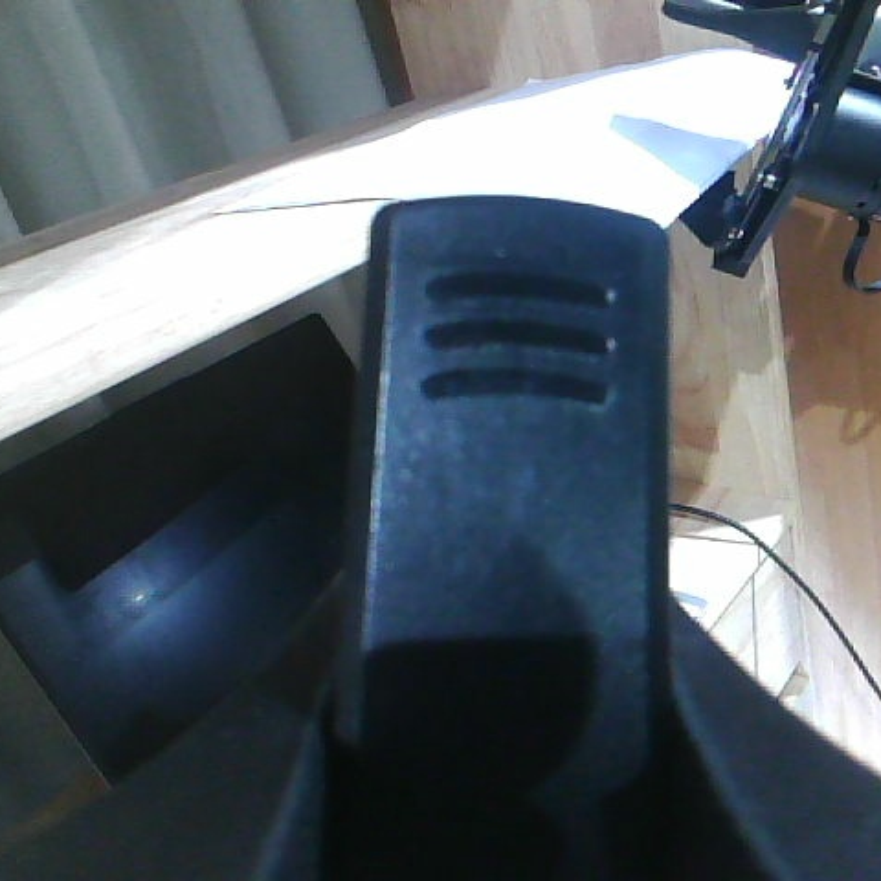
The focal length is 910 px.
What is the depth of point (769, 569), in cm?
70.6
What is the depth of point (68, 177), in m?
0.647
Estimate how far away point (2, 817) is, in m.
0.688
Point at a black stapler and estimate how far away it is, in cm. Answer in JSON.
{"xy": [507, 423], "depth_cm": 8.8}
